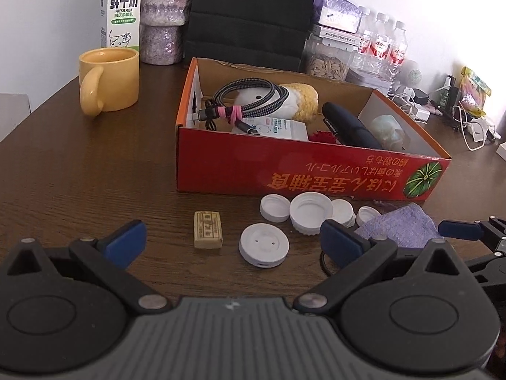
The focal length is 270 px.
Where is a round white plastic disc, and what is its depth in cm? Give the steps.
Position in the image: (264, 246)
Edges: (240, 236), (286, 254)
Apparent size = sqrt((286 - 240)**2 + (254 - 236)**2) = 49 px
Real size ~ 4.0 cm
Distance = focal length * real size / apparent size = 270 * 4.0 / 49 = 22.0 cm
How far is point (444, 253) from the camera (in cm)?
7.0
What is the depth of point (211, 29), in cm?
54.1
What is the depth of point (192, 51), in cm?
56.9
